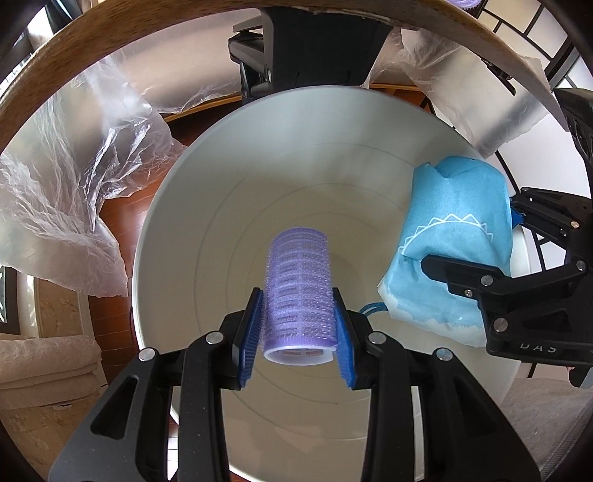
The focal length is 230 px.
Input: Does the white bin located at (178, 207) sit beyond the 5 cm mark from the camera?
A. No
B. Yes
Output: B
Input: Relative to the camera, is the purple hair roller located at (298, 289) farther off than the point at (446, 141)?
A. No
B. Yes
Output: A
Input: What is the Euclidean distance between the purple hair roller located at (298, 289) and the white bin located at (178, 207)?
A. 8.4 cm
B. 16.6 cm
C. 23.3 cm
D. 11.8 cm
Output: A
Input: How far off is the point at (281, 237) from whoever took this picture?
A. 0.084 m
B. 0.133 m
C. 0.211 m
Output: B
